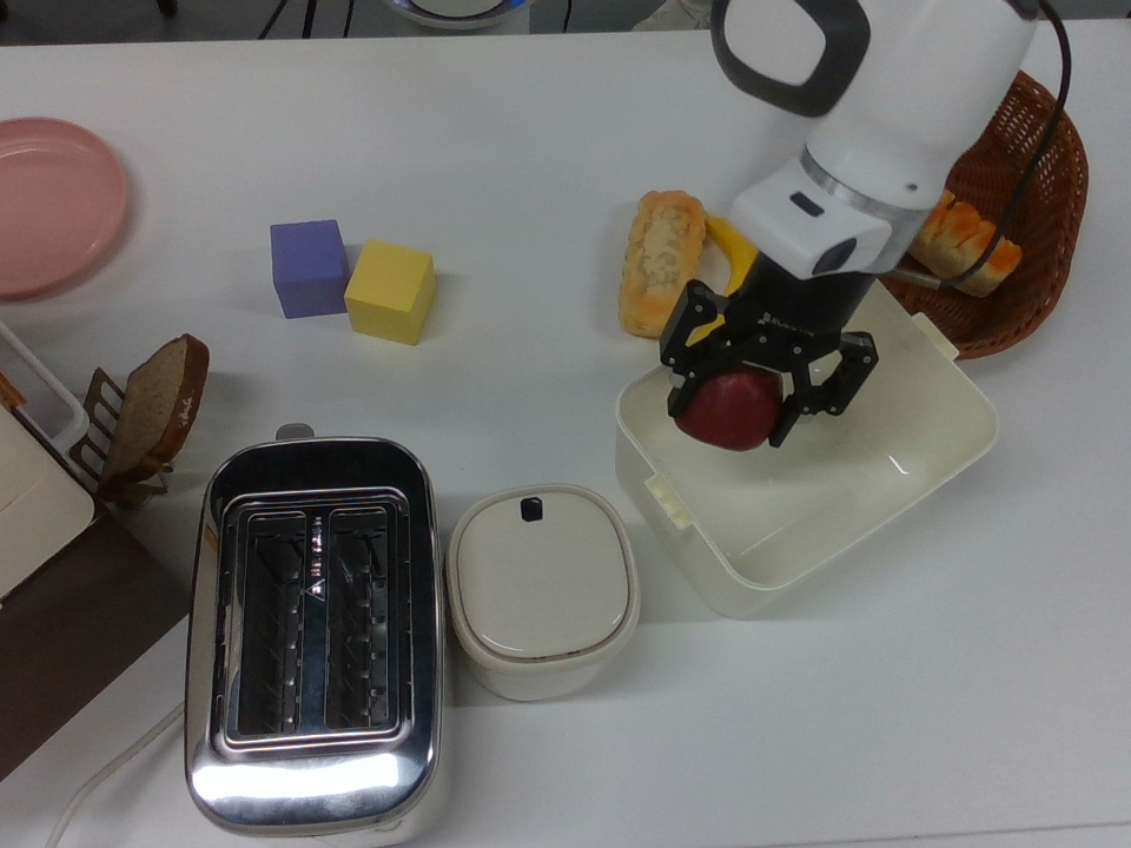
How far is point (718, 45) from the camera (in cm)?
64.2
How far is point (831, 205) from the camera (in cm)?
61.7
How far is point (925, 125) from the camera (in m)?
0.580
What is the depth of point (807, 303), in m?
0.670
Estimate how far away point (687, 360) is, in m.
0.743
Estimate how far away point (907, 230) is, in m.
0.631
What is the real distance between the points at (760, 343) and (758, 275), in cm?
5.0
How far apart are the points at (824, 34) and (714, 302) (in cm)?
19.0
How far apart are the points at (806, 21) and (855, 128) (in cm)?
6.6
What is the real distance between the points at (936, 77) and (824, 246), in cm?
10.5
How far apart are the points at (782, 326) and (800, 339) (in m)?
0.016
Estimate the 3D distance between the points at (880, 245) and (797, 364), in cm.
12.0
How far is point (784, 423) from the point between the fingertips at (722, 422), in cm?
4.5
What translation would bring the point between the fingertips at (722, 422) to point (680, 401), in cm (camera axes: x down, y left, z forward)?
-1.5, 3.5, -2.5
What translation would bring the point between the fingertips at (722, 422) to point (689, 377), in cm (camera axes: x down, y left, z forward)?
-3.2, 3.1, -4.2
